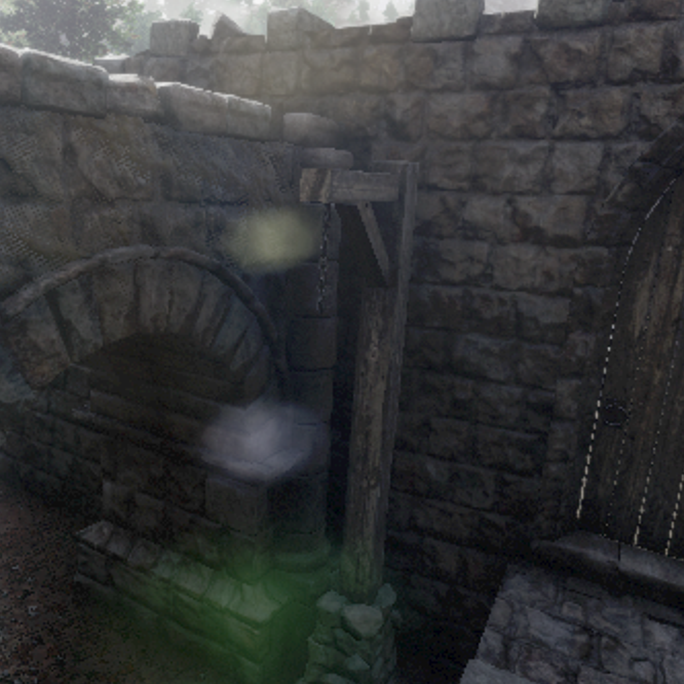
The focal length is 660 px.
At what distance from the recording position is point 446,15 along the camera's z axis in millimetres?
5451

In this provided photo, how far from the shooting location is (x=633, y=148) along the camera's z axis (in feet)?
17.2

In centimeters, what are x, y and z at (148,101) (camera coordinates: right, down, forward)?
(-122, -151, 397)

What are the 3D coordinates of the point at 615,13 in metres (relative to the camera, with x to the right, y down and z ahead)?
(1.99, -2.44, 5.08)

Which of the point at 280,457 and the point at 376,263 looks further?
the point at 280,457

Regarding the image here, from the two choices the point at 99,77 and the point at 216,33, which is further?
the point at 216,33

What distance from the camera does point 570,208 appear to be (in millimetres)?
5515

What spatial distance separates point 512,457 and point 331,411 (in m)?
1.69

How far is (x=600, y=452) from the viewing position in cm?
619

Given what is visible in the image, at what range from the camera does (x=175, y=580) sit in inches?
249

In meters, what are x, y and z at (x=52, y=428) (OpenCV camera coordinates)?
(-3.91, 1.16, 8.48)

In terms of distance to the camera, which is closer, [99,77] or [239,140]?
[99,77]

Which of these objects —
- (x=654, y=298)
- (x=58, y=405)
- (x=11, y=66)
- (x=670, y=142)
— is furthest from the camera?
(x=58, y=405)

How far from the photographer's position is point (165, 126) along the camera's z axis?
13.5 feet

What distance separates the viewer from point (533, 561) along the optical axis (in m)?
6.33

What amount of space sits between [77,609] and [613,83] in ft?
23.0

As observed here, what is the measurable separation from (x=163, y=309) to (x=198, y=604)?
131 inches

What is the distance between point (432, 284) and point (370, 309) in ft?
3.99

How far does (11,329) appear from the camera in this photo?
3309 millimetres

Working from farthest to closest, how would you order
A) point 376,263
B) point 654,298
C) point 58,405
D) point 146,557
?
point 58,405, point 146,557, point 654,298, point 376,263

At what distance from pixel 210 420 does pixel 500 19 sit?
4095mm

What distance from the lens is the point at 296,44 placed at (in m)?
6.03

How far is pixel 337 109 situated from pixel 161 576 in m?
4.81
